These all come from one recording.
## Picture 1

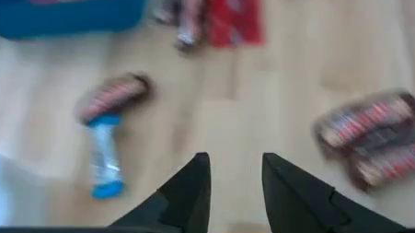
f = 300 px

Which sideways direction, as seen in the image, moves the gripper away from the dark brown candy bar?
left
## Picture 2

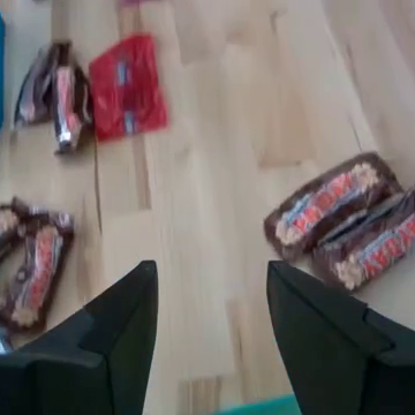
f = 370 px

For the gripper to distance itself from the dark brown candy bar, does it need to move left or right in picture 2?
left
